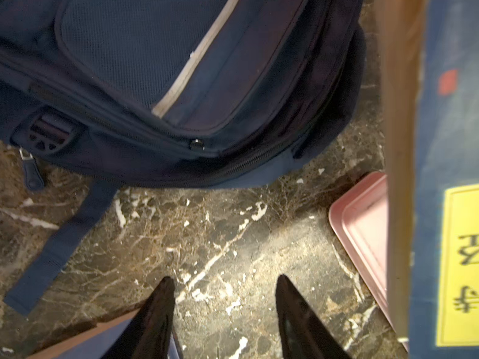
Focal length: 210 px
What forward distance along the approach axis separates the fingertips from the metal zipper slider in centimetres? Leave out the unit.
11.0
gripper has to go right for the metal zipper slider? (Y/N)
N.
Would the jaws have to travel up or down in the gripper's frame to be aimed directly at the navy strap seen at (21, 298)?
down
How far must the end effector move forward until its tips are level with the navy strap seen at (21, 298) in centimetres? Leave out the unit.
6.2
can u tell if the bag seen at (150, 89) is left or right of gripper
left
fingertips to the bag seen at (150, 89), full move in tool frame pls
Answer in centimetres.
5.6 left; 6.8 up; 11.3 forward
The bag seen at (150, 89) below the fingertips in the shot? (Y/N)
N.
